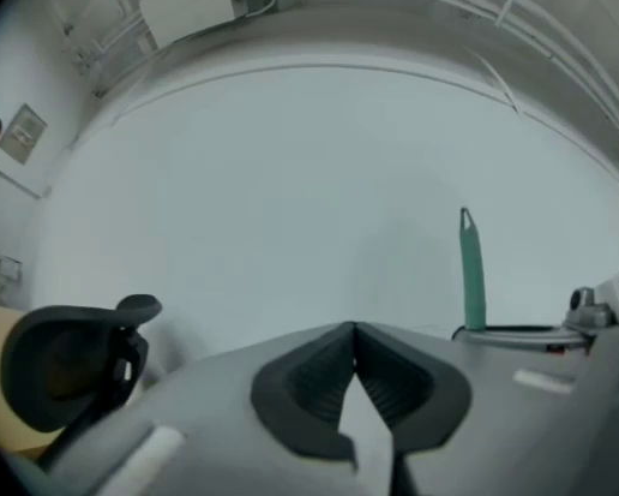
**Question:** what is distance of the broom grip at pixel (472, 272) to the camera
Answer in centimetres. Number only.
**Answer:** 12.0

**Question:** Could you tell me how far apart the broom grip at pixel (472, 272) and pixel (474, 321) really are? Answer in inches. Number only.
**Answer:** 1.7

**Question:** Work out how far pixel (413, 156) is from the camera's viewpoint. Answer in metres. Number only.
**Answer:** 0.375

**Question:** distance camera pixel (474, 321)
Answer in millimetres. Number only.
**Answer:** 110

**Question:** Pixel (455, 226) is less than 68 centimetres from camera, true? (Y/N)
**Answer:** Y.

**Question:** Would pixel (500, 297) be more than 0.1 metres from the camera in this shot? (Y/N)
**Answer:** Y.

